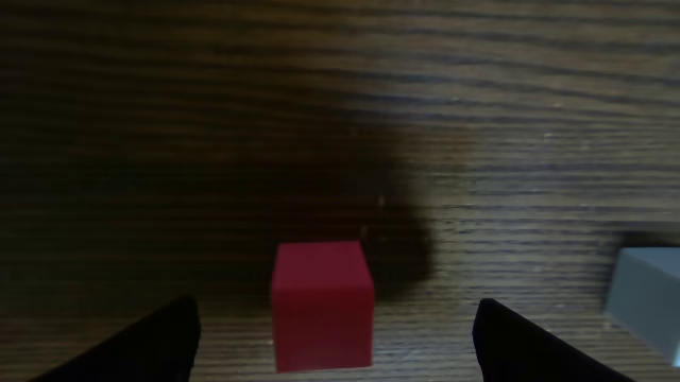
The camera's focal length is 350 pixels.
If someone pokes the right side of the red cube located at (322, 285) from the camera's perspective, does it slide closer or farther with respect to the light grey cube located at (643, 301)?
Farther.

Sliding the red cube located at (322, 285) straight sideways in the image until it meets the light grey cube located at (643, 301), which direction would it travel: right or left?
Right.

